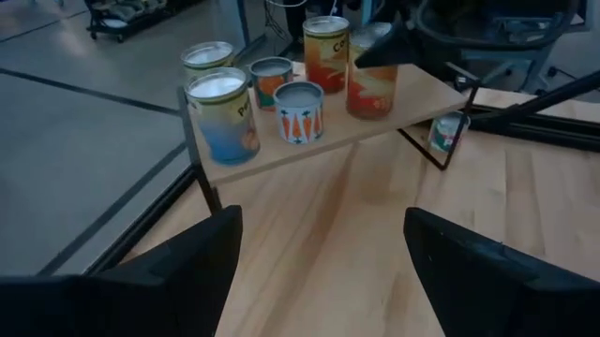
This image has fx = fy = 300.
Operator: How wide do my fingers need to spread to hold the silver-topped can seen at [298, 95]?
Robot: about 5.8 cm
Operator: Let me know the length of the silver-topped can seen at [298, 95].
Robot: about 8.3 cm
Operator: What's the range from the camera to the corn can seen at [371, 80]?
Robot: about 38.6 cm
